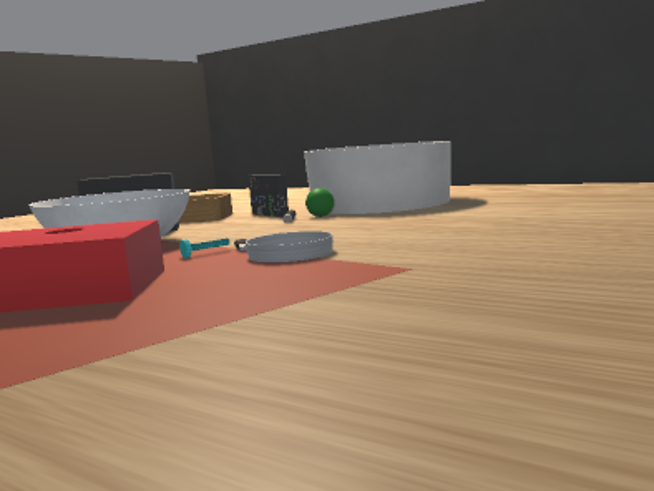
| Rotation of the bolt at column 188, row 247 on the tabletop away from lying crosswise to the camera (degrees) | 35 |
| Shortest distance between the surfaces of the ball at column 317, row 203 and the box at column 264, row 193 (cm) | 4.5 |
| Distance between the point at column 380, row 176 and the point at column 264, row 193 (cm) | 19.5 |
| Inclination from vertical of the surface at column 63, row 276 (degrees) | 0 |
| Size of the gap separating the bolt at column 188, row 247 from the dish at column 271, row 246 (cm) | 4.7 |
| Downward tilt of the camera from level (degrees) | 9 |
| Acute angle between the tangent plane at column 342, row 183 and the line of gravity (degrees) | 4 |
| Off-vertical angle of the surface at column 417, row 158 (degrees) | 2 |
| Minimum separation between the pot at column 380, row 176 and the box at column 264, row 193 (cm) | 4.3 |
